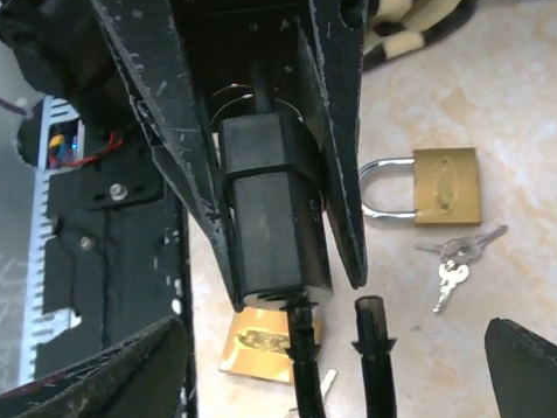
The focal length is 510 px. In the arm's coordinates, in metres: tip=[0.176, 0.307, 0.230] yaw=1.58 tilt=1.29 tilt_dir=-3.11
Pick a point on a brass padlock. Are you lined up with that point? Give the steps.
Brass padlock: pixel (445, 167)
Spot straight below the gripper: (370, 417)
Gap right in the image ≈ 0.063 m
Gap up in the image ≈ 0.185 m
Image right, in the arm's axes = (cos(yaw), sin(yaw)) = (cos(1.58), sin(1.58)) = (-0.009, 1.000)
Image up, in the arm's axes = (-sin(yaw), cos(yaw)) = (-1.000, -0.009)
Move = gap right × image right + gap up × image up = 0.063 × (-0.009, 1.000) + 0.185 × (-1.000, -0.009) = (-0.186, 0.061) m
New position = tip + move = (0.176, 0.307) + (-0.186, 0.061) = (-0.010, 0.368) m
Distance to move = √((-0.186)² + 0.061²) = 0.196 m
Lined up (within 0.02 m)? 0.196 ≥ 0.02, so no
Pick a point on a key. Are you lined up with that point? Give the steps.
Key: pixel (454, 272)
Spot straight below the gripper: (370, 417)
Gap right in the image ≈ 0.065 m
Gap up in the image ≈ 0.102 m
Image right, in the arm's axes = (cos(yaw), sin(yaw)) = (cos(1.58), sin(1.58)) = (-0.009, 1.000)
Image up, in the arm's axes = (-sin(yaw), cos(yaw)) = (-1.000, -0.009)
Move = gap right × image right + gap up × image up = 0.065 × (-0.009, 1.000) + 0.102 × (-1.000, -0.009) = (-0.103, 0.064) m
New position = tip + move = (0.176, 0.307) + (-0.103, 0.064) = (0.073, 0.371) m
Distance to move = √((-0.103)² + 0.064²) = 0.121 m
Lined up (within 0.02 m)? 0.121 ≥ 0.02, so no
